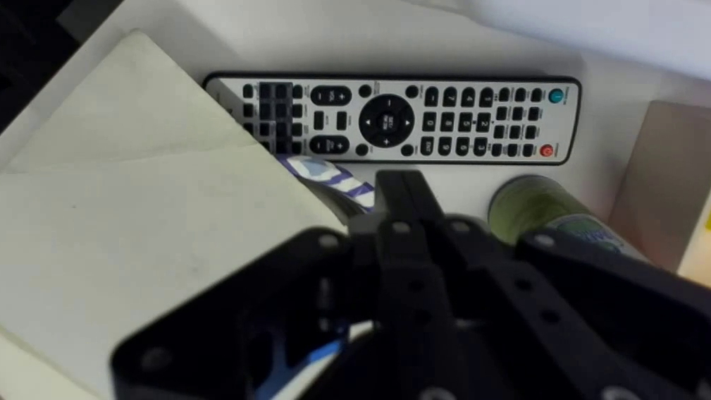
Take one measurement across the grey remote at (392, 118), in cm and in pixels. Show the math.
Real span: about 18.8 cm
Edge pixels: (234, 117), (577, 121)
Span in pixels = sqrt((577 - 234)^2 + (121 - 117)^2) = 343 px
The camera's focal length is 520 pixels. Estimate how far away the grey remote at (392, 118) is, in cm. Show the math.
Depth = focal length * real span / span in pixels = 520 * 18.8 / 343 = 28.5 cm
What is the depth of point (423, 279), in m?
0.099
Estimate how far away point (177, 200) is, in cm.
26.8
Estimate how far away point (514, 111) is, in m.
0.282
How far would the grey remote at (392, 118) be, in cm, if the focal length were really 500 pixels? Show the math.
Depth = focal length * real span / span in pixels = 500 * 18.8 / 343 = 27.4 cm
